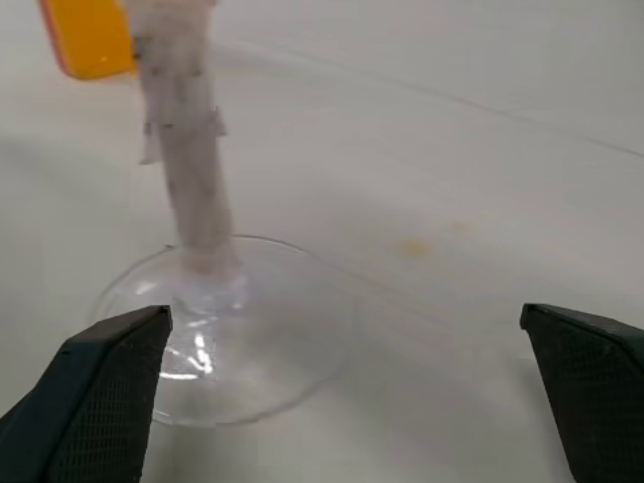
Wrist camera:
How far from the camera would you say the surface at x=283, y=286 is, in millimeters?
144 millimeters.

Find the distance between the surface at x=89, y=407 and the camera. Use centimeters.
6.3 centimeters.

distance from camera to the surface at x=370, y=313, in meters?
0.135 meters.

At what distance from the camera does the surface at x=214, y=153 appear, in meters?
0.104 meters.

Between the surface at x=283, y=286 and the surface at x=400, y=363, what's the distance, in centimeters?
3.9 centimeters.

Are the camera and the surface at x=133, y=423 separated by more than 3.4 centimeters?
Yes.

